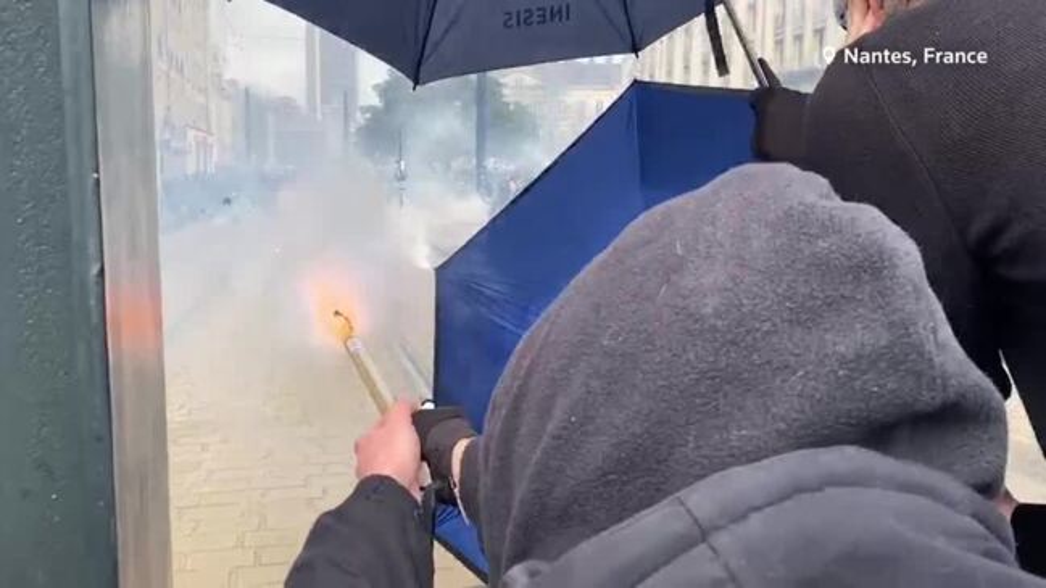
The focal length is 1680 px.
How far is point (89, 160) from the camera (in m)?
1.328
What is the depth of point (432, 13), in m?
2.769
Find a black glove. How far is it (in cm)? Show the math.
Pixel: (779, 120)
Endpoints: (764, 60), (785, 161)
Apparent size = √((785 − 764)² + (161 − 60)²) = 103 px
Actual size ≈ 11.6 cm
Distance from the camera = focal length × actual size / apparent size = 1680 × 11.6 / 103 = 189.2 cm
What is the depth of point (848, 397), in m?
1.130
